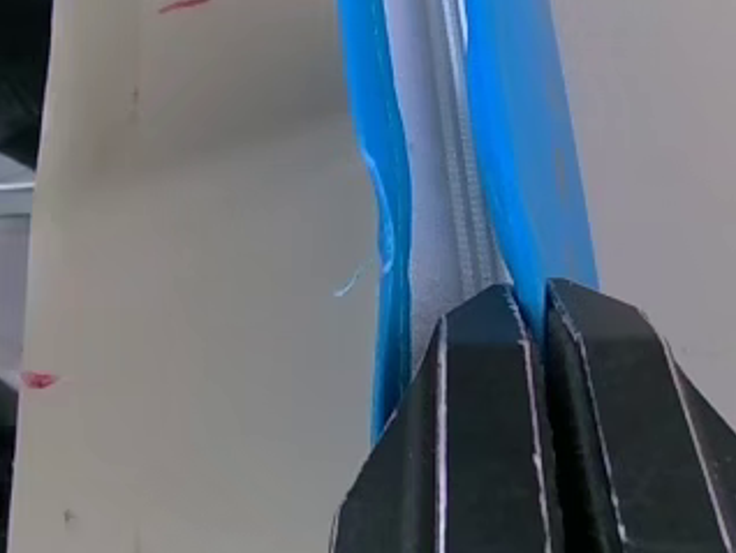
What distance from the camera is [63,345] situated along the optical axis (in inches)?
8.37

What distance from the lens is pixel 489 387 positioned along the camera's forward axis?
2.77 inches

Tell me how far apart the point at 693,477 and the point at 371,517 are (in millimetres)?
23

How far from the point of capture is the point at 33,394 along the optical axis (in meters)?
0.208

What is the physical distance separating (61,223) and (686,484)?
195 mm

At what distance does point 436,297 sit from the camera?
93 millimetres

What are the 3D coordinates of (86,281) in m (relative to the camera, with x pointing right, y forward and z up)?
(-0.066, 0.219, -0.001)

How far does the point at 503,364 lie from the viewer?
0.240ft

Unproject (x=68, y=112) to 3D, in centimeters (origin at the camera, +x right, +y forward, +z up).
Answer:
(-8.0, 24.6, 4.4)

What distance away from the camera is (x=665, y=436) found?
0.215 ft

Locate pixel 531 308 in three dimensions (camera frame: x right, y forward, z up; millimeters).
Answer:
(16, 89, -3)

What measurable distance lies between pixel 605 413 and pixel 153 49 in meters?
0.209

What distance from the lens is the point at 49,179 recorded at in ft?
0.775

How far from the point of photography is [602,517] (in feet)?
0.202

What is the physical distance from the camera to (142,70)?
246mm
